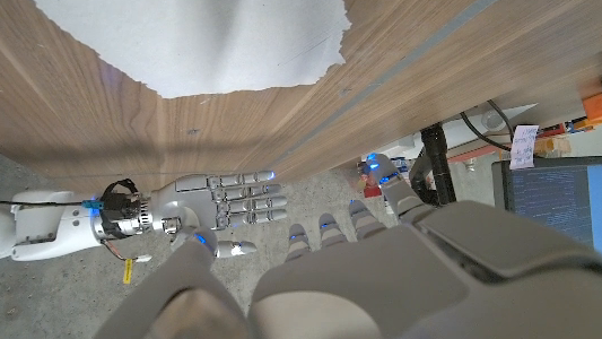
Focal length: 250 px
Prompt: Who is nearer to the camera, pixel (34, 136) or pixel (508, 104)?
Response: pixel (34, 136)

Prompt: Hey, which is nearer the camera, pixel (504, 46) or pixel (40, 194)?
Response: pixel (504, 46)

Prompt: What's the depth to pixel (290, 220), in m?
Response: 0.960

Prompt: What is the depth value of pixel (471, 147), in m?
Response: 0.997

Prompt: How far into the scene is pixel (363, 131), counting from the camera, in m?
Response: 0.516

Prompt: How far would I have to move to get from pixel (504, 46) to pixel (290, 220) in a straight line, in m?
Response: 0.776

